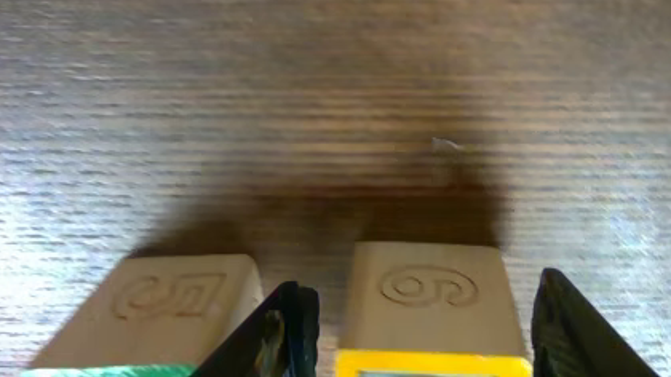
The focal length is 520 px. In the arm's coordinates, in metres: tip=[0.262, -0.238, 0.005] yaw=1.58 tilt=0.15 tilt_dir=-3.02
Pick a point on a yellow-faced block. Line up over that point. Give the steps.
Yellow-faced block: at (427, 315)
Spot straight below the gripper: (400, 309)
Gap right in the picture ≈ 0.005 m
Gap up in the picture ≈ 0.007 m
Picture right, in the arm's axes = (cos(yaw), sin(yaw)) = (cos(1.58), sin(1.58)) = (-0.009, 1.000)
Picture up, in the arm's axes = (-sin(yaw), cos(yaw)) = (-1.000, -0.009)
Move = gap right · picture right + gap up · picture up = 0.005 · (-0.009, 1.000) + 0.007 · (-1.000, -0.009) = (-0.007, 0.005) m
Goal = tip + move = (0.262, -0.238) + (-0.007, 0.005) = (0.255, -0.233) m
Length of the move = √((-0.007)² + 0.005²) = 0.009 m
Already lined up (within 0.02 m)? 0.009 < 0.02, so yes
